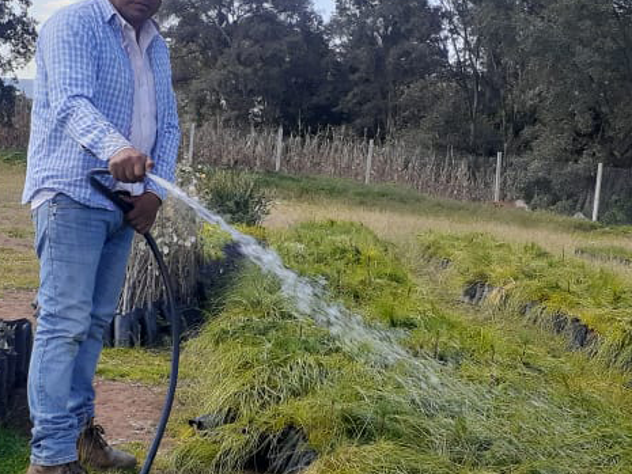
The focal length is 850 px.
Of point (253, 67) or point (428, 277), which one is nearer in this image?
point (428, 277)

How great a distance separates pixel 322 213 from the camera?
516 inches

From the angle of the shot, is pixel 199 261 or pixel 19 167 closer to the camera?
pixel 199 261

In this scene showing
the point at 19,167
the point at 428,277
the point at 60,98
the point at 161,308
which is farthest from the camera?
the point at 19,167

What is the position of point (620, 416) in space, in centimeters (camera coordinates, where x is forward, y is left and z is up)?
(314, -111, -65)

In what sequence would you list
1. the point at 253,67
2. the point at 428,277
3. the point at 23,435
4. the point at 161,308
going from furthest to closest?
the point at 253,67, the point at 428,277, the point at 161,308, the point at 23,435

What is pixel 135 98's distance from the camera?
101 inches

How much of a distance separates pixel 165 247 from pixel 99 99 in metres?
2.51

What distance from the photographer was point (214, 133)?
22.5 m

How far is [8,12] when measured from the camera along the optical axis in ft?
70.7

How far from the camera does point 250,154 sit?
71.1 feet

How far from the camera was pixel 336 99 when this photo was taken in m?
29.6

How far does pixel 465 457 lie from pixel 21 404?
5.69ft

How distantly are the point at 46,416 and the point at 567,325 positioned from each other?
3.92 m

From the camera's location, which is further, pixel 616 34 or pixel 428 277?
pixel 616 34

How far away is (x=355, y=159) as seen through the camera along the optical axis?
72.7 feet

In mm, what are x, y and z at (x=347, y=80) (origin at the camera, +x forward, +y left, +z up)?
(29327, -1056, 5344)

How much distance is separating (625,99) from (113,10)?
20469mm

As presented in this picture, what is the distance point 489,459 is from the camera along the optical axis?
251 centimetres

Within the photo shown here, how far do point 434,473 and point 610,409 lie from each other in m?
1.21

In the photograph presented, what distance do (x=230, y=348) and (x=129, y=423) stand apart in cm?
64

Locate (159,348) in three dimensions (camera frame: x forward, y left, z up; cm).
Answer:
(449, 83, -59)

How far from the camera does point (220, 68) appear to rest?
27616 mm
